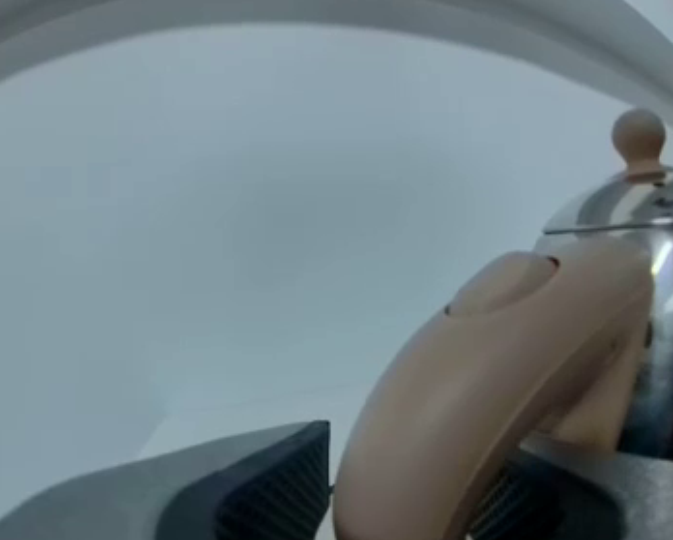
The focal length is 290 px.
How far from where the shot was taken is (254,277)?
0.380 m

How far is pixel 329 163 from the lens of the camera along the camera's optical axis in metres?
0.387

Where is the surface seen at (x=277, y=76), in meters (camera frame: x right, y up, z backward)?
(-0.089, 0.265, -0.371)

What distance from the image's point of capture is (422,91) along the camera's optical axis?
0.400m

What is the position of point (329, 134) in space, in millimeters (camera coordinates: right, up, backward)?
(-13, 184, -385)

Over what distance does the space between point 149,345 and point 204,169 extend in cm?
23.8

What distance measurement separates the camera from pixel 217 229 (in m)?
0.371

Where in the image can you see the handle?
(494,395)

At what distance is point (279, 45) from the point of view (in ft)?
1.209

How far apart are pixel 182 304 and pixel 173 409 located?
150 millimetres

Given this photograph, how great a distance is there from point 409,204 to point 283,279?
0.668 ft

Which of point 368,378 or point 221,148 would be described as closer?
point 221,148

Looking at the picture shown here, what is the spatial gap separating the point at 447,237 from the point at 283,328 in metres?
0.271

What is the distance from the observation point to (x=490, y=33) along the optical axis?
41.4 cm

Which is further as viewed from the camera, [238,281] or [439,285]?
[439,285]

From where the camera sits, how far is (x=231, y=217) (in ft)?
1.223

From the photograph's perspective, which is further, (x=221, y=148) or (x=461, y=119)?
(x=461, y=119)

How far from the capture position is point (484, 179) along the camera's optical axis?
0.421 metres
